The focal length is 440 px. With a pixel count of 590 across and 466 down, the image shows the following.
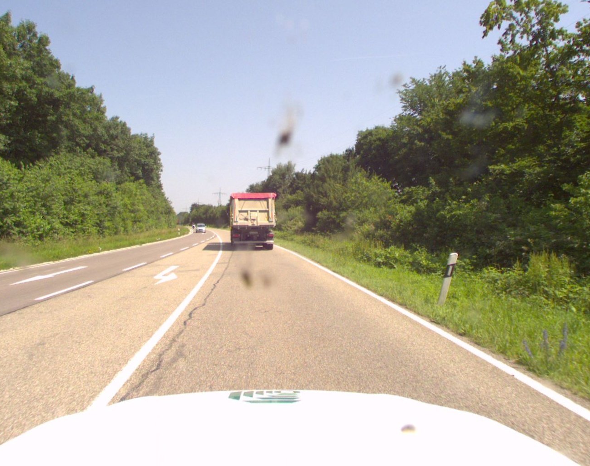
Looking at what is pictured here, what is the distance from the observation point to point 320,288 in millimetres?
10733

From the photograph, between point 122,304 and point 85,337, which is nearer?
point 85,337

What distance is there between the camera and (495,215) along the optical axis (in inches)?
583

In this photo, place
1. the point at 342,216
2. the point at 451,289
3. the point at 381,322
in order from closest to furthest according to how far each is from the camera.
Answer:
the point at 381,322 → the point at 451,289 → the point at 342,216

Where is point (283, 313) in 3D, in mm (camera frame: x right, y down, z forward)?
(-249, 1355, 7596)

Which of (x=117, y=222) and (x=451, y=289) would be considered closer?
(x=451, y=289)

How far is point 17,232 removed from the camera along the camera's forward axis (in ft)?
76.9

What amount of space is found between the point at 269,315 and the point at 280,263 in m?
10.2

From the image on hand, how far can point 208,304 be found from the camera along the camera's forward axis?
27.8ft

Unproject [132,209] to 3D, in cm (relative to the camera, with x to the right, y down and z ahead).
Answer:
(-2006, -283, 5228)

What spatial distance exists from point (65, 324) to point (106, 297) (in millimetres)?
2604

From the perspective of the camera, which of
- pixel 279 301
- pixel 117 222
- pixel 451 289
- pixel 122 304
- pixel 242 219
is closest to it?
pixel 122 304

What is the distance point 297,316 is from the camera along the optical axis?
24.1 feet

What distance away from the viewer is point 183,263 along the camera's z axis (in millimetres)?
17072

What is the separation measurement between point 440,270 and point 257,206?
1359 cm

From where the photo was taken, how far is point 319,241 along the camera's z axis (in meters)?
29.3

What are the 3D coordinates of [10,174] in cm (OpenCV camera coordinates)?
(-1439, -290, 2097)

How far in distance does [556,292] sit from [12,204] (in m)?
24.0

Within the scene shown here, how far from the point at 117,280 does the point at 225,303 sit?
4817 mm

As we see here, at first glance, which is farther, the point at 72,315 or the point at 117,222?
the point at 117,222

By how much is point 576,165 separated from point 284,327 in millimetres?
16122

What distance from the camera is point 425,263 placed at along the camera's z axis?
15647 mm

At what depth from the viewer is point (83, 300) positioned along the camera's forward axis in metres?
8.60
